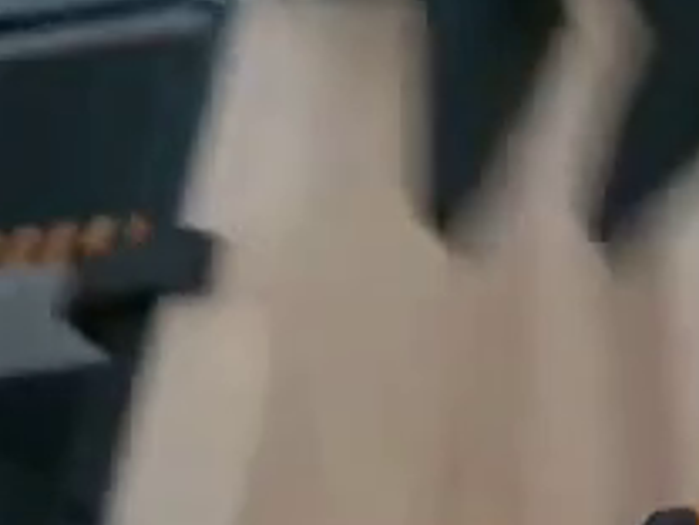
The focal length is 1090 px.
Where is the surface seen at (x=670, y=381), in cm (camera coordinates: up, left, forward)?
(-3.6, -9.7, 32.0)

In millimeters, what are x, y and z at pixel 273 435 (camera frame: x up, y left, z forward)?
(-56, 23, 365)

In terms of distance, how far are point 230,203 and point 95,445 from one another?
0.105m

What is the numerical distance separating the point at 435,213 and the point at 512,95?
0.086 ft

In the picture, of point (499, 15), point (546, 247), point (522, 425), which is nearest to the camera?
point (499, 15)

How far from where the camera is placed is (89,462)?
388 millimetres

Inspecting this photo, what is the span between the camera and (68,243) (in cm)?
176.2

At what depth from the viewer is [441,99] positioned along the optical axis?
154 mm

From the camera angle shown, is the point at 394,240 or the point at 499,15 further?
the point at 394,240

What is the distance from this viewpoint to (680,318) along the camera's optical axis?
0.333 m

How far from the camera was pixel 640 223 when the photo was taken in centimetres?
14.1

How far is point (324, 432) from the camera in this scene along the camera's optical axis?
1.175ft

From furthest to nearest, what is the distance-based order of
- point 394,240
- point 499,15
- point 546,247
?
point 394,240 → point 546,247 → point 499,15

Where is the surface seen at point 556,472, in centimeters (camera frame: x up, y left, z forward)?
(-6.2, -6.1, 31.7)

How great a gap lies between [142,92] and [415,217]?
1577 millimetres

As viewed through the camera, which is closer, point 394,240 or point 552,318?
point 552,318

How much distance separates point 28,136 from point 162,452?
166.2 centimetres

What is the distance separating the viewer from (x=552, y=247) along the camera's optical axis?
370 millimetres

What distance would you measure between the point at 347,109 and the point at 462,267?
0.101 meters

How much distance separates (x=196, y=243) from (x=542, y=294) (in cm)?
13.3

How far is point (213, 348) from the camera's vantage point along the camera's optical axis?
399mm

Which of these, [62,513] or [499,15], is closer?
[499,15]

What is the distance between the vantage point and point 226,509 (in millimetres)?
354
